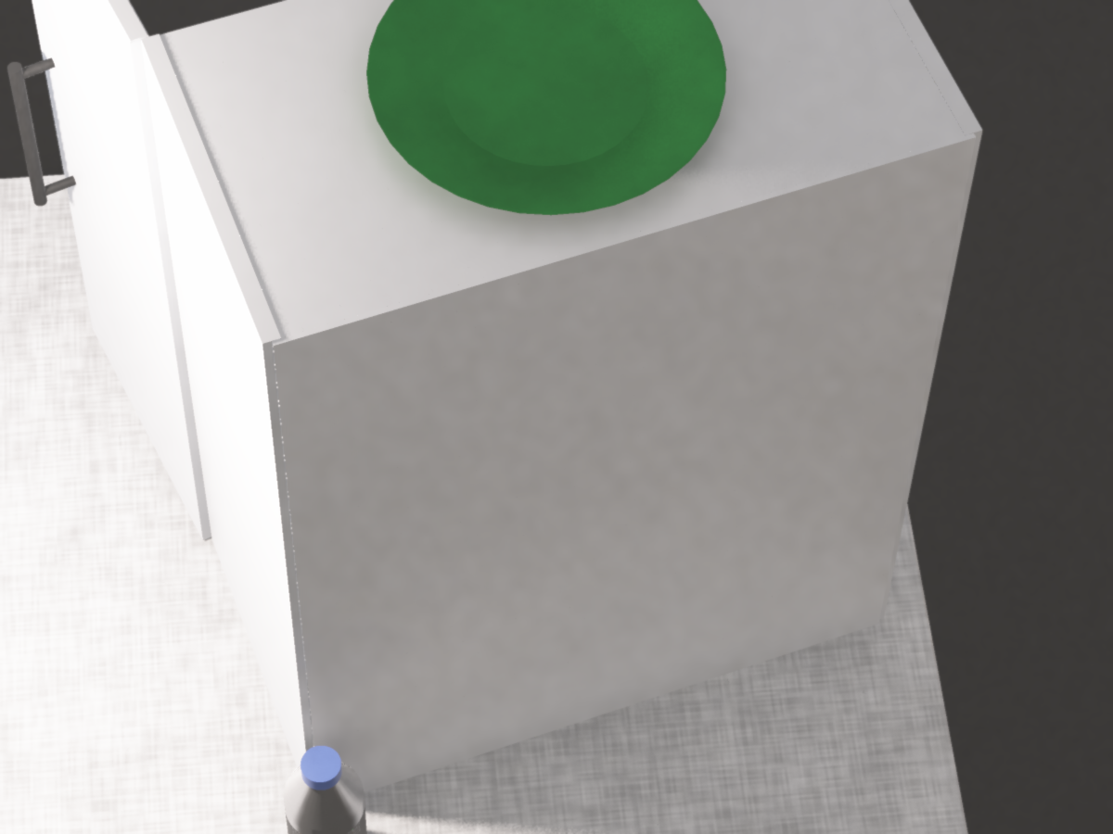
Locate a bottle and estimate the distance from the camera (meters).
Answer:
(325, 796), 2.382 meters

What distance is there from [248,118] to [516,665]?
1.822 ft

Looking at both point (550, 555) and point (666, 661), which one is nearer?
point (550, 555)

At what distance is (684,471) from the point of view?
7.583ft

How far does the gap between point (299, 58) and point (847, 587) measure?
69.7 centimetres

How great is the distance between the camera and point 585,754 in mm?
2561

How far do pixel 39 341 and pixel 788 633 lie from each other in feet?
2.29

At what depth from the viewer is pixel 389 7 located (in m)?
2.13

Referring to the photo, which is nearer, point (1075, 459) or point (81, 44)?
point (81, 44)

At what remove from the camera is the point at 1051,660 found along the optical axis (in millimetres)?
3597

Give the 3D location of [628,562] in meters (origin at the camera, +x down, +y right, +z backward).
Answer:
(0.108, 0.053, -2.391)

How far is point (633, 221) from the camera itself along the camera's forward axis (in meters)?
2.06

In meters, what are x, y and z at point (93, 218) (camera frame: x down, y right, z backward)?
(-0.157, -0.365, -2.545)

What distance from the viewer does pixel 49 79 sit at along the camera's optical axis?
2.48 m

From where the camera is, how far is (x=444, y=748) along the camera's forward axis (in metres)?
2.53

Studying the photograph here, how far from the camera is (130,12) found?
2143 millimetres

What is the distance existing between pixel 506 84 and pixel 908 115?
263 millimetres

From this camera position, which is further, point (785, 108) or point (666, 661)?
point (666, 661)
